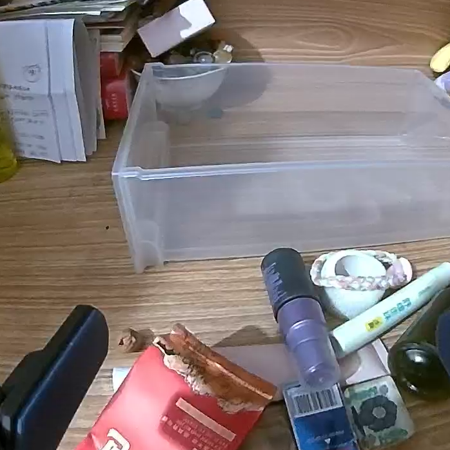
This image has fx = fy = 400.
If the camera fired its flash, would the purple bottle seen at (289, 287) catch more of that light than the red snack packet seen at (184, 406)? no
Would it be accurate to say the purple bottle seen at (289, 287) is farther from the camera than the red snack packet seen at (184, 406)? yes
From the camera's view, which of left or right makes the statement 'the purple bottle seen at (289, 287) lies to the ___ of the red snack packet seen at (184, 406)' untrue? left
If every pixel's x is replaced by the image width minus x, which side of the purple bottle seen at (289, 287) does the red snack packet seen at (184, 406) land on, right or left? right
